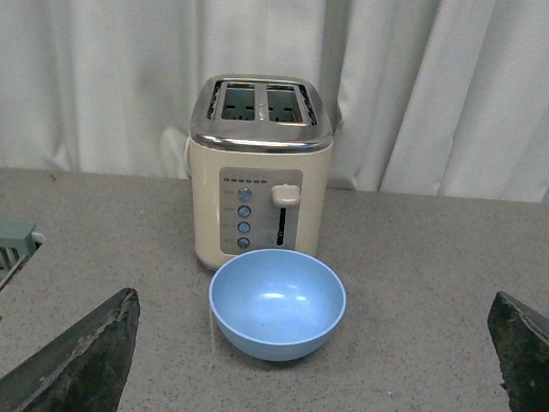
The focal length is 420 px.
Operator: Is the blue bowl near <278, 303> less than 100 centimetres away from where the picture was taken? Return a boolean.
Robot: True
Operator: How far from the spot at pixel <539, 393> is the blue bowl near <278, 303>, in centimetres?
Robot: About 40.2 centimetres.
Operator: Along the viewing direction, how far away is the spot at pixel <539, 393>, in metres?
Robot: The camera is 0.080 metres from the spot at pixel <539, 393>.
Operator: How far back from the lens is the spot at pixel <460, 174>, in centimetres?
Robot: It's roughly 71.2 centimetres from the lens.
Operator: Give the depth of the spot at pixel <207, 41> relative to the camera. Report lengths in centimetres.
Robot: The spot at pixel <207, 41> sits about 63.0 centimetres away.
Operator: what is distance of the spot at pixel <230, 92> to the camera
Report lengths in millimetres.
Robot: Maybe 550 millimetres.
